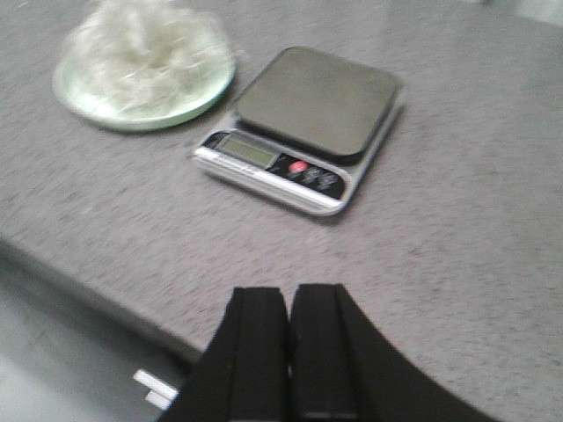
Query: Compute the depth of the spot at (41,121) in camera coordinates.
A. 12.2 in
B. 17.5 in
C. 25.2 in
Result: B. 17.5 in
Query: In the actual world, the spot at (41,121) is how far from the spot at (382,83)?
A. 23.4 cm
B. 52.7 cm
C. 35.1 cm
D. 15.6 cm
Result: C. 35.1 cm
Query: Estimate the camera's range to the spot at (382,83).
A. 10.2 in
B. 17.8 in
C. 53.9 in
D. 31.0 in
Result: B. 17.8 in
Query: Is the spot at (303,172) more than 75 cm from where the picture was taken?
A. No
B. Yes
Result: A. No
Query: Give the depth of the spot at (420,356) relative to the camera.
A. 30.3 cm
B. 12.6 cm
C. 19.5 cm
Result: A. 30.3 cm
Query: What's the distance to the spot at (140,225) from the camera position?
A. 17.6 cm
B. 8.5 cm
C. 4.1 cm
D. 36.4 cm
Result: D. 36.4 cm
